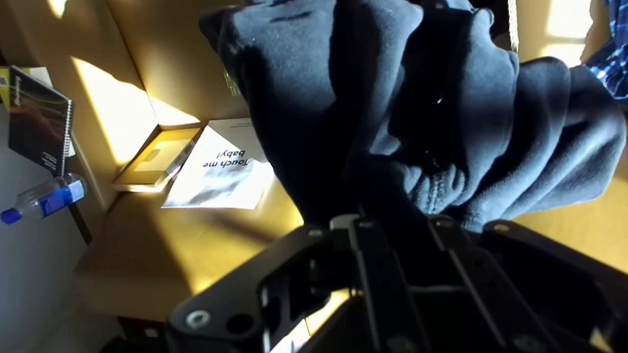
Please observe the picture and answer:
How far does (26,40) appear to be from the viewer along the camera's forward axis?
0.80m

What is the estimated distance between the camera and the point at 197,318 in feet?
0.28

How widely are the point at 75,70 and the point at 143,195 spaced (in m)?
0.35

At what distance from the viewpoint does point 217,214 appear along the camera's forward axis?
792mm

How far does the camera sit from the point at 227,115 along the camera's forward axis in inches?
38.41

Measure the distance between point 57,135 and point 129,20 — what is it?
353 millimetres

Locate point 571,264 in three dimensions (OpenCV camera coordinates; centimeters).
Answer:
(7.4, 2.5, 10.5)

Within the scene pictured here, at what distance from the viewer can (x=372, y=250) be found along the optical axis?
0.10 m

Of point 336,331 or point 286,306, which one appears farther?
point 286,306

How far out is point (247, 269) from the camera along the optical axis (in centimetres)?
10.2

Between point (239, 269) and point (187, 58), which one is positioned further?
point (187, 58)

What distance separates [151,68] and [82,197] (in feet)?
1.28

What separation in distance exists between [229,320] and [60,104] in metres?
0.91

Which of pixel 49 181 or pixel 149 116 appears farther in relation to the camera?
pixel 149 116

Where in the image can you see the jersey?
(304, 79)

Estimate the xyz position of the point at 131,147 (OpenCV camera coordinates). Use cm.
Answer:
(-53.6, -8.8, 104.3)

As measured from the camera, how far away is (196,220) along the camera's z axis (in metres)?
0.80

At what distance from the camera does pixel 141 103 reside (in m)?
1.08
